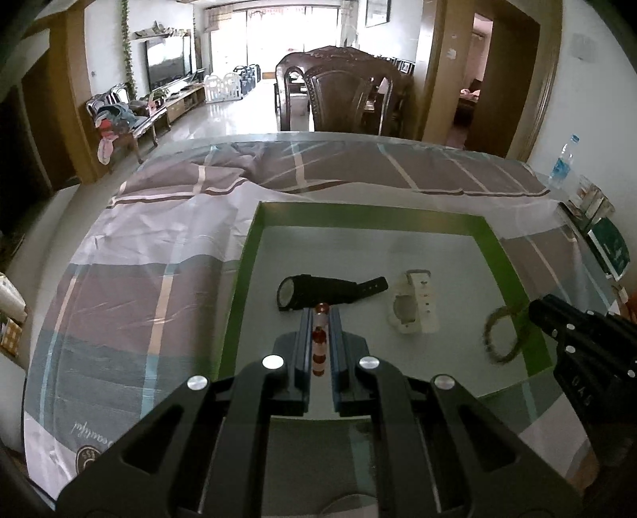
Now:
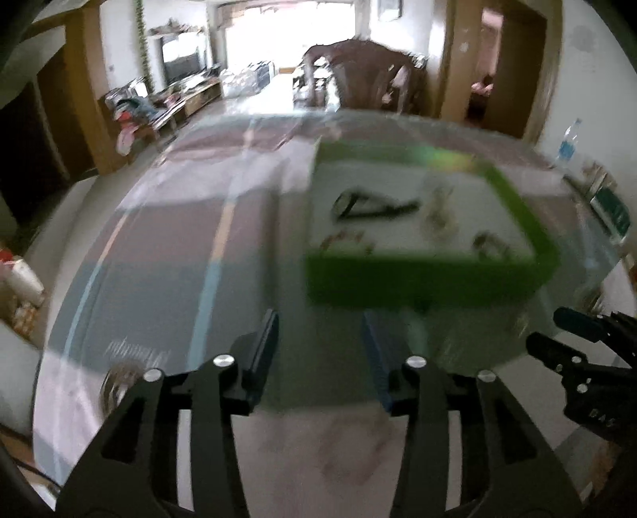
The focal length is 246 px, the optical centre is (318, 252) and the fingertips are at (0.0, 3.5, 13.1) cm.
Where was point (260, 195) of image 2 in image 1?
[200, 265]
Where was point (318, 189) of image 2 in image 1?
[262, 263]
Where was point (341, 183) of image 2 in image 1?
[290, 256]
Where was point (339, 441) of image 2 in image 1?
out of view
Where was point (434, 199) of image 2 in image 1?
[404, 281]
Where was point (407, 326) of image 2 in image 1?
[352, 445]
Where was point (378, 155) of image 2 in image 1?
[337, 217]
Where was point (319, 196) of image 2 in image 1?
[261, 275]
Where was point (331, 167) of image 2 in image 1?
[280, 230]
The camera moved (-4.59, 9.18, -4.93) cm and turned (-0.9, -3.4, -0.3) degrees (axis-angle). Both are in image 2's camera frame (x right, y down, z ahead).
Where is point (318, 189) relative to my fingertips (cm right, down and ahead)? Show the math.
Match in image 1: (262, 263)
Lens distortion: small
Without the rotation = (262, 263) rotated by (0.9, 3.4, 0.3) degrees = (277, 259)
Shift in y = 259 - 189 = 70 px
Pixels from centre = 259 - 252 = 7 px
Depth = (focal length · move down - pixels from centre · move ahead) / shift = (246 · 9.18 - 7 · (-4.93)) / 70 = (2258.28 - (-34.51)) / 70 = 2292.79 / 70 = 32.8 cm
Right of the camera ≈ 0.0 cm
Down from the camera ≈ -8.6 cm
Offset = (right, down, depth) - fingertips = (0.0, -8.6, 32.8) - (0.0, 3.5, 13.1) = (0.0, -12.1, 19.7) cm
Between the fingers? no
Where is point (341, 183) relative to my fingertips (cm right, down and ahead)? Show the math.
Match in image 1: (290, 256)
Lens distortion: small
Without the rotation = (290, 256) rotated by (0.9, 3.4, 0.3) degrees = (305, 252)
Shift in y = 252 - 183 = 69 px
Pixels from centre = 252 - 252 = 0 px
Depth = (focal length · move down - pixels from centre · move ahead) / shift = (246 · 9.18 - 0 · (-4.93)) / 69 = (2258.28 - 0) / 69 = 2258.28 / 69 = 32.7 cm
Right of the camera ≈ 3.2 cm
Down from the camera ≈ -9.5 cm
Offset = (right, down, depth) - fingertips = (3.2, -9.5, 32.7) - (0.0, 3.5, 13.1) = (3.2, -13.0, 19.6) cm
Between the fingers? no
